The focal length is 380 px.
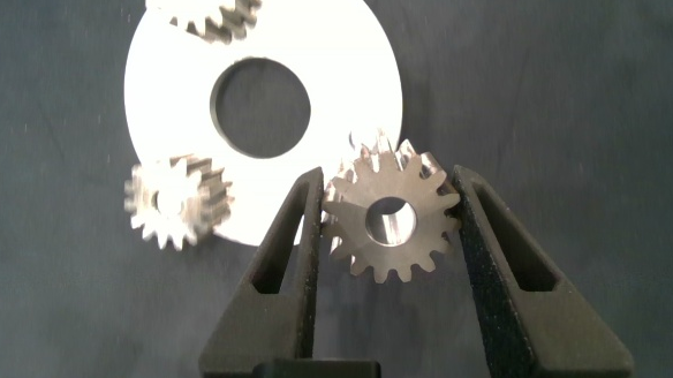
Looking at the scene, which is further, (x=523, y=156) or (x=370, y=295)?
(x=370, y=295)

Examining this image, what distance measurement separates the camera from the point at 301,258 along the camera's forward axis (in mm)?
85

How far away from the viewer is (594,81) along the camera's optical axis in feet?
0.55

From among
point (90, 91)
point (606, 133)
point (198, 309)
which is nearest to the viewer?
point (606, 133)

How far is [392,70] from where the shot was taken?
17.2 centimetres

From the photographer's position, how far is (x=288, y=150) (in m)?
0.19

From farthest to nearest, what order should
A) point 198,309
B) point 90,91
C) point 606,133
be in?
point 198,309 > point 90,91 > point 606,133

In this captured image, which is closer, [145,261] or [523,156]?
[523,156]

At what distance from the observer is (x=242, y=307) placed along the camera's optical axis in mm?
73

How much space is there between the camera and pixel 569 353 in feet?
0.20

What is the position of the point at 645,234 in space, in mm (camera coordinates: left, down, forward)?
(-156, 23, 181)

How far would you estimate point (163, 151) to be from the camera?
0.19 metres

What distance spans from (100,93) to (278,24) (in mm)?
101

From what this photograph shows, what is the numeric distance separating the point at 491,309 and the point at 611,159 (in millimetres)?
140

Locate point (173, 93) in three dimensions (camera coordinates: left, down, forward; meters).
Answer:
(0.079, -0.046, 0.185)

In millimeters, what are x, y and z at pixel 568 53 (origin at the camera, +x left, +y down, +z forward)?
(-106, -62, 167)

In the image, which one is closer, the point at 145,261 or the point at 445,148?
the point at 445,148

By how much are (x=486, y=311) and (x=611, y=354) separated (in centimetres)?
2.8

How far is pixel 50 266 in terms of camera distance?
224mm

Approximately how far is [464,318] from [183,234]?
0.500 feet

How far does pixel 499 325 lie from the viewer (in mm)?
78

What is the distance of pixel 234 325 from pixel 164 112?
14.9 centimetres

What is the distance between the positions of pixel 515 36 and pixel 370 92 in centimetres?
7.1
